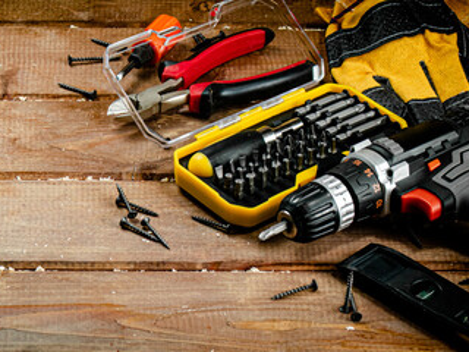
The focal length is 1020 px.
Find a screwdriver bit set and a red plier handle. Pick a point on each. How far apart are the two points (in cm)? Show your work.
Screwdriver bit set: at (277, 151), depth ~ 72.5 cm
Red plier handle: at (216, 56), depth ~ 80.2 cm
Difference across the image ~ 8.4 cm
Depth difference = 80.2 - 72.5 = 7.7 cm
Distance = sqrt(difference across the image**2 + depth difference**2) = sqrt(8.4**2 + 7.7**2) = 11.4 cm
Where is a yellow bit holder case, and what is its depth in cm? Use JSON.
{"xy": [252, 122], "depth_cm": 75.4}
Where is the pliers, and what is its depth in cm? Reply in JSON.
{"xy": [216, 90], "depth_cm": 76.4}
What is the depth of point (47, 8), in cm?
86.3
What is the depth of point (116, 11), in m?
0.861
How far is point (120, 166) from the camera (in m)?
0.747
